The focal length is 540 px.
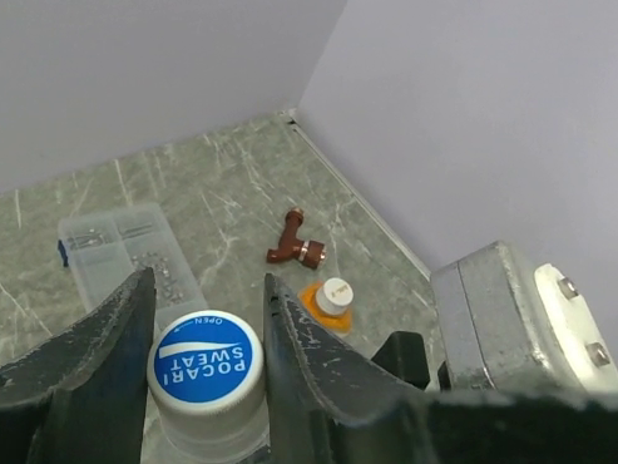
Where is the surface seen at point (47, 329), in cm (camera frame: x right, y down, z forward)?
(-30.1, 11.2, 58.8)

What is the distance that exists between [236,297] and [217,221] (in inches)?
4.98

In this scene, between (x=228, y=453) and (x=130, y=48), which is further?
(x=130, y=48)

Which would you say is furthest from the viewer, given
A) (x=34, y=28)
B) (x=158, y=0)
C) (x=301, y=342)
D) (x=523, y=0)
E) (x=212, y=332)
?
(x=523, y=0)

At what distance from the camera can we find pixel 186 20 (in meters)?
0.66

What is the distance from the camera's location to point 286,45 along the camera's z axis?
2.768 feet

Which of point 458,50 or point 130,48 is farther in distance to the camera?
point 458,50

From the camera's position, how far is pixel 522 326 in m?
0.14

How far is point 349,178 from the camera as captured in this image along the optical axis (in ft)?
3.21

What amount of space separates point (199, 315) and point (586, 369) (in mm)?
90

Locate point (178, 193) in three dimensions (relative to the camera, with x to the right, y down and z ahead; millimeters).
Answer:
(-193, -57, 781)

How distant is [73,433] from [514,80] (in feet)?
2.51

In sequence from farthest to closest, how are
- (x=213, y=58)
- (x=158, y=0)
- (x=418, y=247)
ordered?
(x=418, y=247)
(x=213, y=58)
(x=158, y=0)

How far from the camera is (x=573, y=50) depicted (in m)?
0.68

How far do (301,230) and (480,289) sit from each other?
688 millimetres

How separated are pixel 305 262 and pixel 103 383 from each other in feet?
2.29

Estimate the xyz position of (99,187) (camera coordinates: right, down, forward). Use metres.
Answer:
(-0.296, -0.063, 0.731)

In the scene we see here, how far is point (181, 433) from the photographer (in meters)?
0.13

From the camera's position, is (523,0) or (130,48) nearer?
(130,48)

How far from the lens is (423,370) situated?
0.20 m

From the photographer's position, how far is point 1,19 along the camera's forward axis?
1.610 feet

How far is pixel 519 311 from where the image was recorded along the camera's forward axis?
5.42 inches

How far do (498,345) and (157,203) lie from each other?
672 mm
